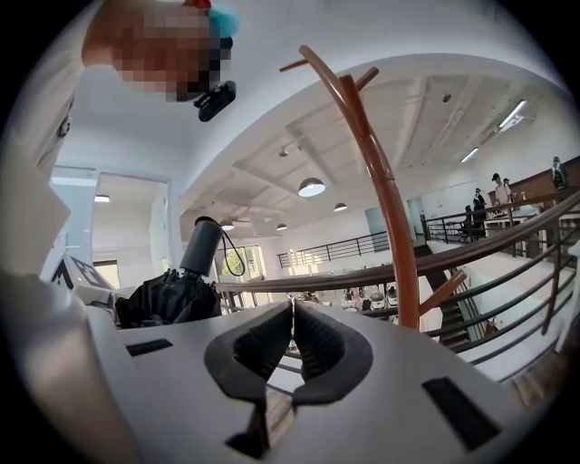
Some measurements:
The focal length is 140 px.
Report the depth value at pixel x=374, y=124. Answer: 2.85 m.
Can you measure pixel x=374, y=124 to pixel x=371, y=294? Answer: 6.07 m.
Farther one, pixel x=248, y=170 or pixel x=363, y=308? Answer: Pixel x=363, y=308.
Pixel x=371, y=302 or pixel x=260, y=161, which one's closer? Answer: Pixel x=260, y=161.
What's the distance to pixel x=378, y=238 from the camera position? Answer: 5.60 m.
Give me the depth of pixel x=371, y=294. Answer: 5.03 m.
